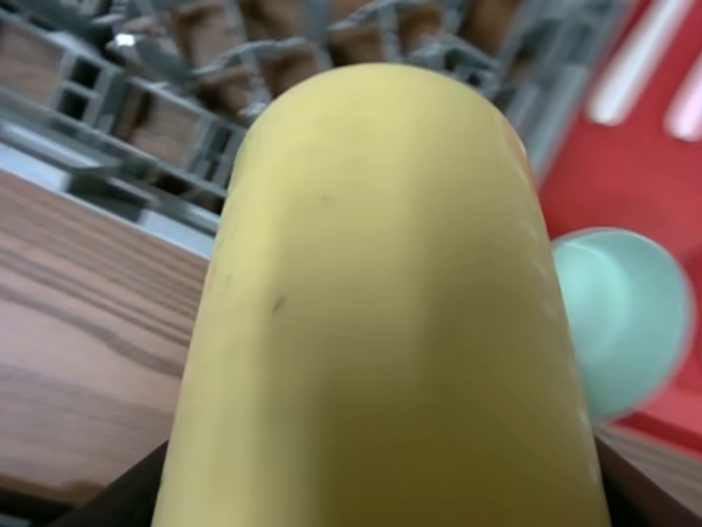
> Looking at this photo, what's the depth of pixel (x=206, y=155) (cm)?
26.1 cm
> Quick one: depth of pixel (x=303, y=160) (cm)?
6.9 cm
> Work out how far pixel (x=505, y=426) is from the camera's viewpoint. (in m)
0.051 m
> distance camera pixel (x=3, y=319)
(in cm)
29.4 cm
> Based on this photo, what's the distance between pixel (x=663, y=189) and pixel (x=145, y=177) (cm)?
31.3 cm
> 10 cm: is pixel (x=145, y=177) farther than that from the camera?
yes
